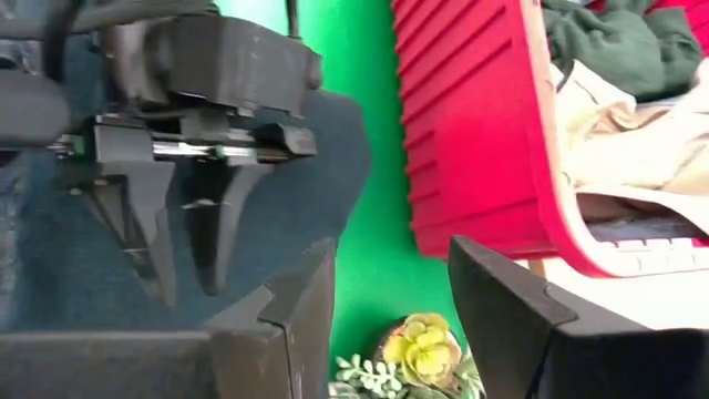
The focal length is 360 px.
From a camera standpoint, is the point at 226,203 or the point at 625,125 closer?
the point at 226,203

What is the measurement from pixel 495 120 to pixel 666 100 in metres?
0.348

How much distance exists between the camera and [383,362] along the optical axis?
1.080ft

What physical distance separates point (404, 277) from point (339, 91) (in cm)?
23.4

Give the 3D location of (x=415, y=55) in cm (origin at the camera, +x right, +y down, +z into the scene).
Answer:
(7.4, -17.0, 42.1)

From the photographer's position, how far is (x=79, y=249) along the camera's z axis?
0.885ft

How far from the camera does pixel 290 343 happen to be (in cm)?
6.2

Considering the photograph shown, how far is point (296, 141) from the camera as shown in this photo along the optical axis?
23.1 centimetres

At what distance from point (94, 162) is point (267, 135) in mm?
97

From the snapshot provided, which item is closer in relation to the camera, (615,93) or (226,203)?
(226,203)

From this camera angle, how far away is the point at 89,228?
0.272m

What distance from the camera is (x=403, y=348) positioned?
0.332 meters

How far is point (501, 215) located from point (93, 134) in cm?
27.9

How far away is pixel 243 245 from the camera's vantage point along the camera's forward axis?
0.336m

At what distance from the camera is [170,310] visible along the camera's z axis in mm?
291

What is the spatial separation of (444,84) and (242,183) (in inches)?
10.19

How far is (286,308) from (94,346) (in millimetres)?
33

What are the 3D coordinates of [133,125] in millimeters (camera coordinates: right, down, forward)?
(-95, -32, 154)

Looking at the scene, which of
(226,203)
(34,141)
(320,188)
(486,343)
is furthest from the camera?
(320,188)

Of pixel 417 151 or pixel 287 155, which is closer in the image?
pixel 287 155

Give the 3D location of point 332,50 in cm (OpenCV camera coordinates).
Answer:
(-2.5, -18.4, 43.7)

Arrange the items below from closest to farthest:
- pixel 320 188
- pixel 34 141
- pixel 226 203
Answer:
1. pixel 34 141
2. pixel 226 203
3. pixel 320 188

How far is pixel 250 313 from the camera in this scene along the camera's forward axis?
63 millimetres
